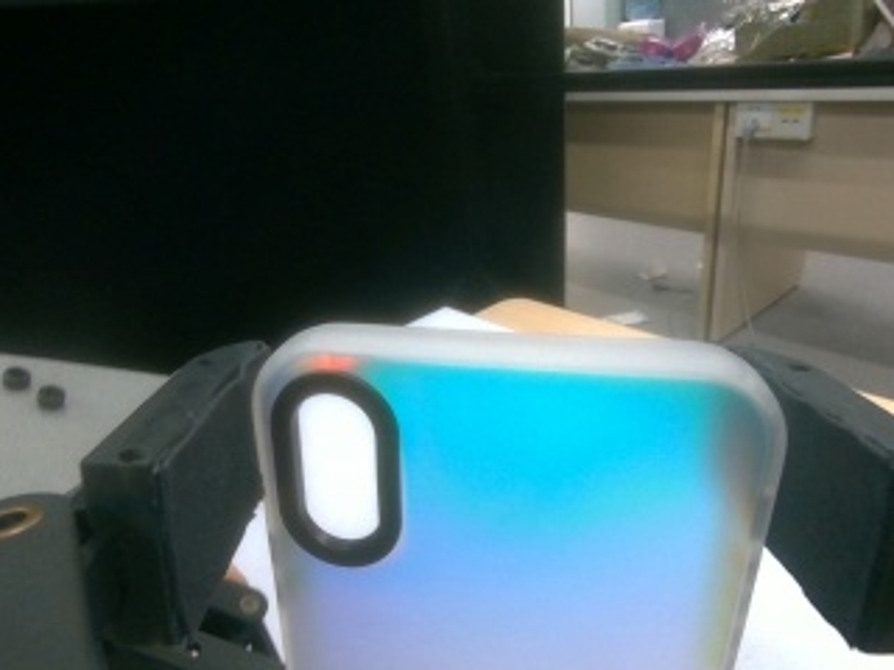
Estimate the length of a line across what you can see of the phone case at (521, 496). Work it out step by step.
Actual size: about 6.4 cm
Endpoints: (266, 496), (772, 496)
Size in pixels = 772 - 266 = 506 px
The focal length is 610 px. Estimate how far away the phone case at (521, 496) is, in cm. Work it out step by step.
Distance = focal length * actual size / size in pixels = 610 * 6.4 / 506 = 7.7 cm
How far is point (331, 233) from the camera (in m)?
1.301
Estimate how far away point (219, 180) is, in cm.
109.1
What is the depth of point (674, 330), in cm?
184.8
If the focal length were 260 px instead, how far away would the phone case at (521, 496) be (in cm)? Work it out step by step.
Distance = focal length * actual size / size in pixels = 260 * 6.4 / 506 = 3.3 cm
